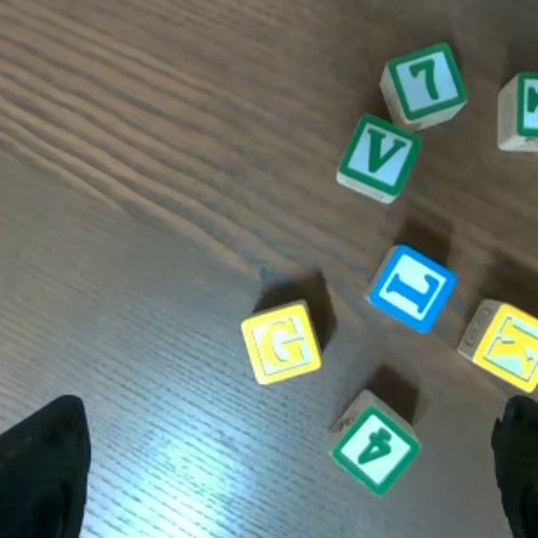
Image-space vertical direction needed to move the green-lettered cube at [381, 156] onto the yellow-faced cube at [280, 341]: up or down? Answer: down
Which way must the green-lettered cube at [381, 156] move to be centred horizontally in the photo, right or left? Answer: left
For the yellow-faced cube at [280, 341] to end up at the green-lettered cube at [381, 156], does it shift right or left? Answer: right
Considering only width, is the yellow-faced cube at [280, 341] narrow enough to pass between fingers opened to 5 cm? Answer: yes
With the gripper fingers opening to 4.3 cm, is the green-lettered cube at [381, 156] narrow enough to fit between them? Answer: yes
